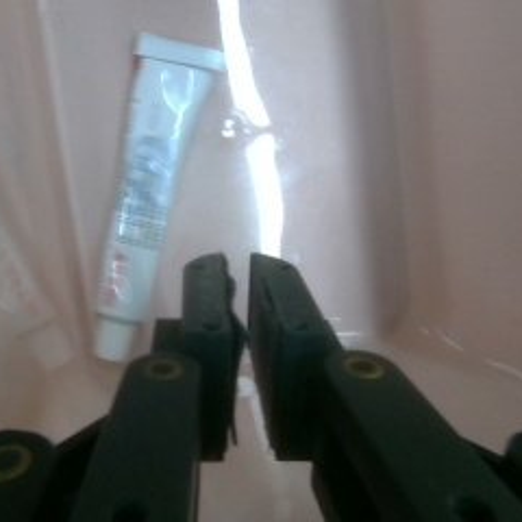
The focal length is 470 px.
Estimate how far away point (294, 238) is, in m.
0.21
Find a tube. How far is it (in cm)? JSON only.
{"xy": [153, 205], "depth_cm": 19.4}
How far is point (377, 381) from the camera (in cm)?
6.6
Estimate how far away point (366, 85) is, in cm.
20.0
